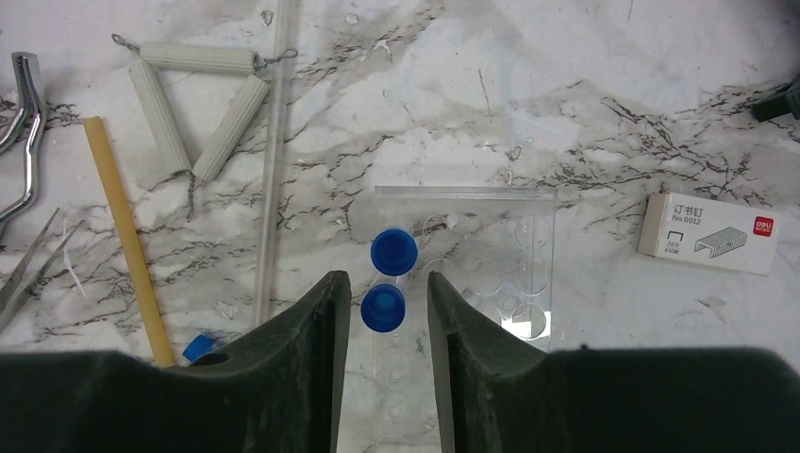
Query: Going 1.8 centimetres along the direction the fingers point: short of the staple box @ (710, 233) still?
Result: yes
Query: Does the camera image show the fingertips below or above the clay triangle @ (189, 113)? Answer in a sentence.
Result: In the camera image, the fingertips are below the clay triangle @ (189, 113).
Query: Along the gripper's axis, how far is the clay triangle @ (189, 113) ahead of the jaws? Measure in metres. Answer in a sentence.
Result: To be level with the clay triangle @ (189, 113), the gripper must still advance 0.090 metres.
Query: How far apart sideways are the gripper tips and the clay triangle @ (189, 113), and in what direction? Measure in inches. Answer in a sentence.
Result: Measured sideways from the fingers, the position of the clay triangle @ (189, 113) is 3.9 inches to the left.
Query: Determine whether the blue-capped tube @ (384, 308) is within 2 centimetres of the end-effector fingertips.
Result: no
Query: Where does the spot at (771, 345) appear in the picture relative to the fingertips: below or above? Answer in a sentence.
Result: The spot at (771, 345) appears below the fingertips in the picture.
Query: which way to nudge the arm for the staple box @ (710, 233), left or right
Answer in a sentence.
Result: Relative to the end effector, the staple box @ (710, 233) falls on the right.
